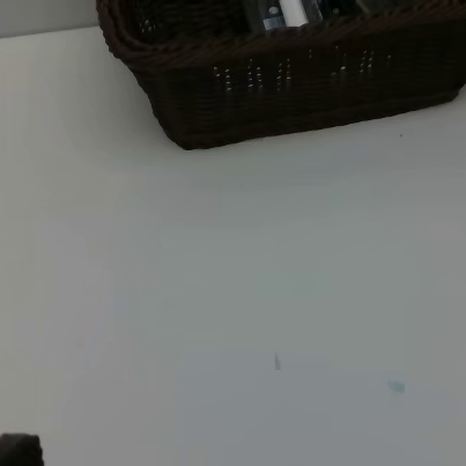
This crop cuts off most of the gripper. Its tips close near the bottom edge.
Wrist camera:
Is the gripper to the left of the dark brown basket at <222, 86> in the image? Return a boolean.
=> false
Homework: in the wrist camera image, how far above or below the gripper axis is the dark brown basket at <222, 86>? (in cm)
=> It's 1.0 centimetres up.
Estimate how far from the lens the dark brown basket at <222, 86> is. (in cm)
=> It's about 48.3 centimetres away.
